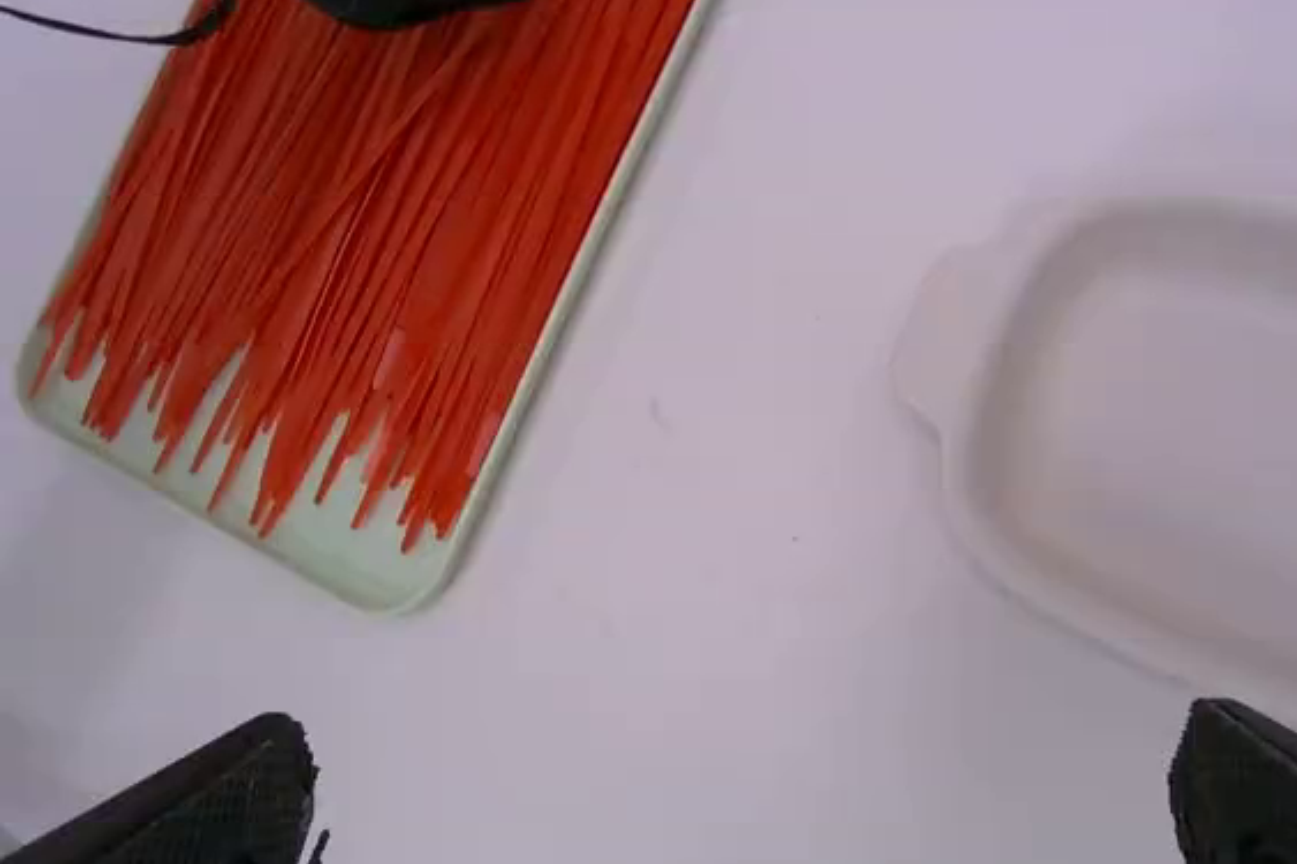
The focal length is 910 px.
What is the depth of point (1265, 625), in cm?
28.5
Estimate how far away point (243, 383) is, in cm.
40.5
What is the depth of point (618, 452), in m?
0.356
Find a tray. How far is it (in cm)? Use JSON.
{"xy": [346, 556], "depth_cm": 37.6}
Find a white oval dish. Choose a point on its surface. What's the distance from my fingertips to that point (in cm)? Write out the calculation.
Where the fingertips would meet: at (746, 758), depth ≈ 9.5 cm
White oval dish: at (1242, 464), depth ≈ 29.5 cm
Forward = object depth - fingertip depth = 29.5 - 9.5 = 20.0 cm
Right of the fingertips ≈ 16.5 cm
Down from the fingertips ≈ -2.3 cm
Total distance = √(forward² + right² + down²) = √(20.0² + 16.5² + (-2.3)²) = 26.0 cm
